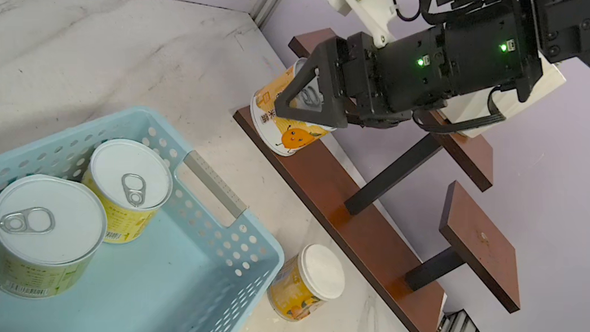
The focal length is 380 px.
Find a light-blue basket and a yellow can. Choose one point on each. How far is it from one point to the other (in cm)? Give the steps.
Light-blue basket: at (162, 299), depth ≈ 38.0 cm
Yellow can: at (128, 177), depth ≈ 35.7 cm
Gap in the image plane ≈ 11.5 cm
Depth gap = 38.0 − 35.7 = 2.3 cm
Total distance = √(gap in the image plane² + depth gap²) = √(11.5² + 2.3²) = 11.7 cm
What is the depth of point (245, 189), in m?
0.544
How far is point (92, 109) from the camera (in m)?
0.447
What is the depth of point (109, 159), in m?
0.351
